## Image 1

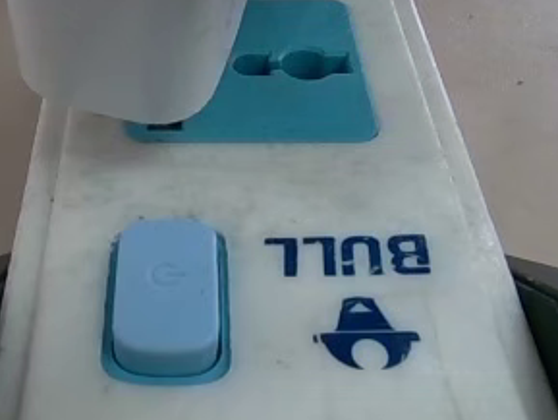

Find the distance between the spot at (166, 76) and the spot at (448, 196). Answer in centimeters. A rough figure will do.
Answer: About 4 cm apart.
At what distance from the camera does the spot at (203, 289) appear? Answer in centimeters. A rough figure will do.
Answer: 8 cm, roughly.
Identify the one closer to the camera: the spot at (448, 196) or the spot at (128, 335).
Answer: I'd say the spot at (128, 335).
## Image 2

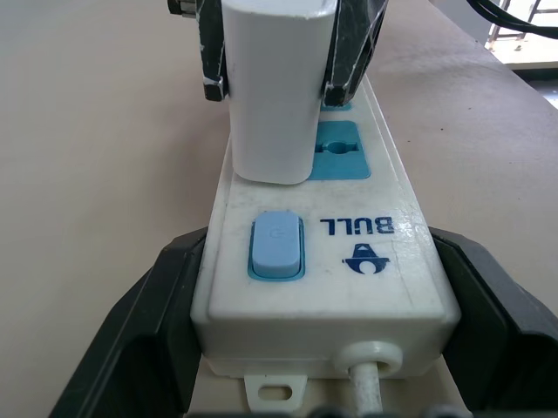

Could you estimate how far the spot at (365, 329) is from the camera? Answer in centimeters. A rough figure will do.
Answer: 7 cm.
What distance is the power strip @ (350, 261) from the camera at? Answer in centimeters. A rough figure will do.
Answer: It's about 8 cm away.
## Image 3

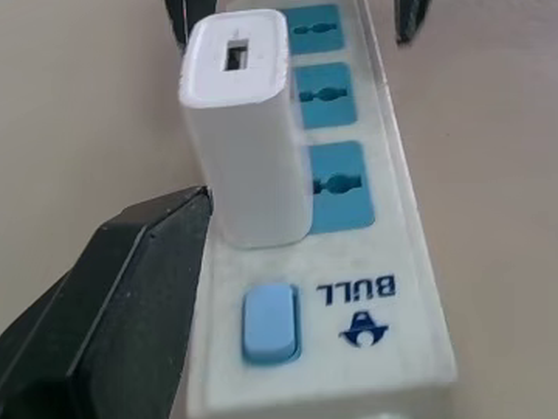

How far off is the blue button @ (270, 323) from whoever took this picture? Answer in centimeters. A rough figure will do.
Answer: That's 14 cm.
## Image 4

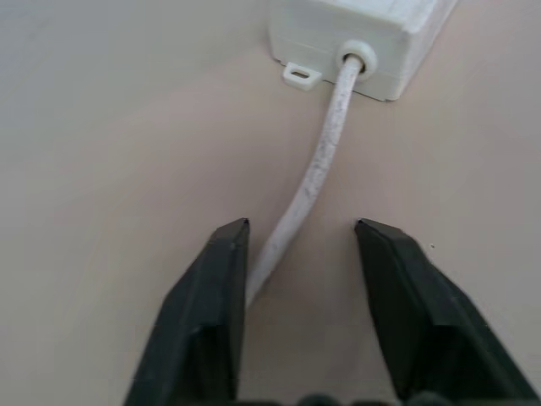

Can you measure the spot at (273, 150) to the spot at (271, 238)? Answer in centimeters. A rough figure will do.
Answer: Roughly 4 cm in a straight line.
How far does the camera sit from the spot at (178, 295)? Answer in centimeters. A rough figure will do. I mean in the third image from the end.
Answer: 7 cm or so.
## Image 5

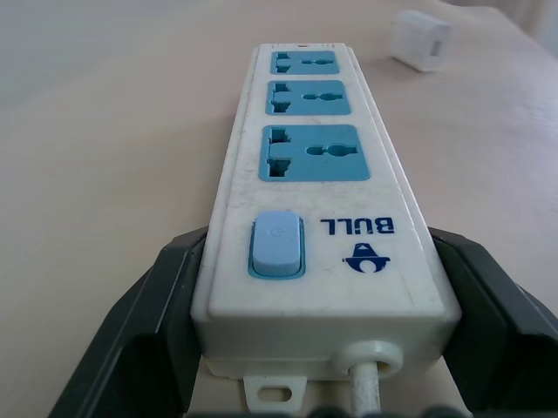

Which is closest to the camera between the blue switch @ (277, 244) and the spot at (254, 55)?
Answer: Going with the blue switch @ (277, 244).
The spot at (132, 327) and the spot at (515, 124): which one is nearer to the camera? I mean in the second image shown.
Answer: I'd say the spot at (132, 327).
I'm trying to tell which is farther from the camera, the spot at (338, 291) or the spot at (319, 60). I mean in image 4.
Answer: My answer is the spot at (319, 60).
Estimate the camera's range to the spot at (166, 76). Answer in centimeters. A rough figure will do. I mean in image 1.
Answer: 9 cm or so.
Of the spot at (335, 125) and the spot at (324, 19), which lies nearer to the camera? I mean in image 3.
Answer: The spot at (335, 125).
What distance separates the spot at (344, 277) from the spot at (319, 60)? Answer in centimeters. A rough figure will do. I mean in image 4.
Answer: Just about 8 cm.
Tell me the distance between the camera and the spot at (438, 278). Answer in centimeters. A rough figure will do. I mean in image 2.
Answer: I'd estimate 8 cm.
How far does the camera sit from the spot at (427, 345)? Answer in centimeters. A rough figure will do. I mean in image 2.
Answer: 8 cm, roughly.
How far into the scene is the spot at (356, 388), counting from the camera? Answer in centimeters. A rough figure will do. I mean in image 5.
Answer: Depth: 8 cm.
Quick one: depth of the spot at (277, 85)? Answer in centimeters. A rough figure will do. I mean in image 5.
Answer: Estimated at 15 cm.
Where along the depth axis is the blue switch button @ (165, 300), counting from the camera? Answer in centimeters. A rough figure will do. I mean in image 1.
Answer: Its depth is about 8 cm.
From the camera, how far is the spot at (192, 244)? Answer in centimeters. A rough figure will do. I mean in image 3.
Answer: The spot at (192, 244) sits about 10 cm away.
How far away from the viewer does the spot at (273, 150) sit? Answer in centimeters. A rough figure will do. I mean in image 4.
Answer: Depth: 12 cm.
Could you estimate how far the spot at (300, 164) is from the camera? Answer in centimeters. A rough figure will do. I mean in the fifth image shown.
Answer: 11 cm, roughly.
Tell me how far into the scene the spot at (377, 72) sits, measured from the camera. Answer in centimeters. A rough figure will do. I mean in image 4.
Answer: 12 cm, roughly.
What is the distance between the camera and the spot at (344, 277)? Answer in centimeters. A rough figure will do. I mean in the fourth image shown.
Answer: Approximately 10 cm.
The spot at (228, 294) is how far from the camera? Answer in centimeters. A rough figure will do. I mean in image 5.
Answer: I'd say 7 cm.
